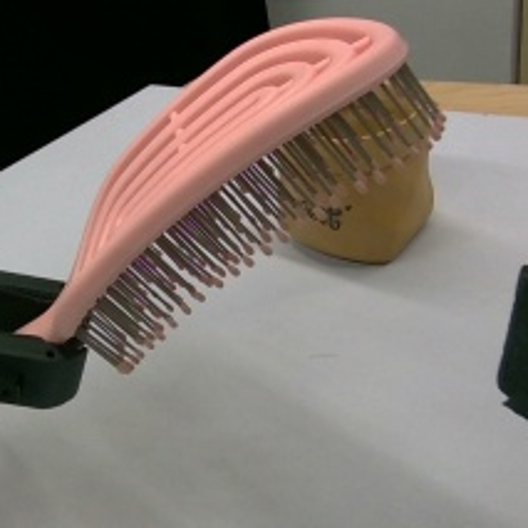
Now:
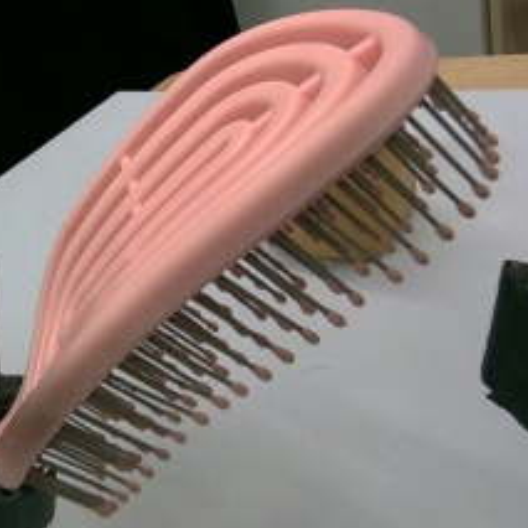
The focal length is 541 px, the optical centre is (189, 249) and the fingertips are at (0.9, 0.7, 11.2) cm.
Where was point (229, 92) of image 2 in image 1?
[262, 69]
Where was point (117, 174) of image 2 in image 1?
[167, 124]
